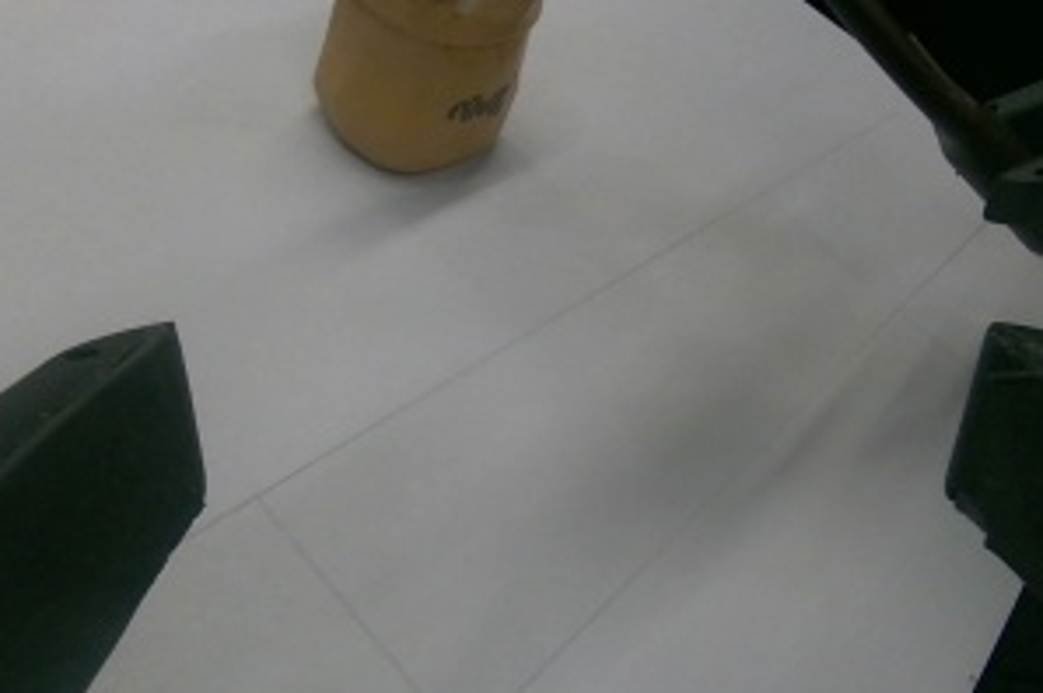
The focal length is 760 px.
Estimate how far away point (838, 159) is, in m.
0.445
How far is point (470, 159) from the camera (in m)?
0.341
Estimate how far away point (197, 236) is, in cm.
27.0
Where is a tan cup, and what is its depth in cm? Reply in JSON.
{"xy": [421, 57], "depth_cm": 27.8}
